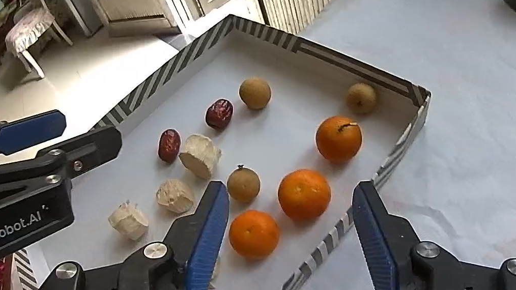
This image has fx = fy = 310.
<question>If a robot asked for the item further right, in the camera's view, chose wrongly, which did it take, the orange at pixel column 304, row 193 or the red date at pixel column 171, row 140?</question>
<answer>the red date</answer>
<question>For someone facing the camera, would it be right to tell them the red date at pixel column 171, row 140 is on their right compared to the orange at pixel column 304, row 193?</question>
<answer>yes</answer>
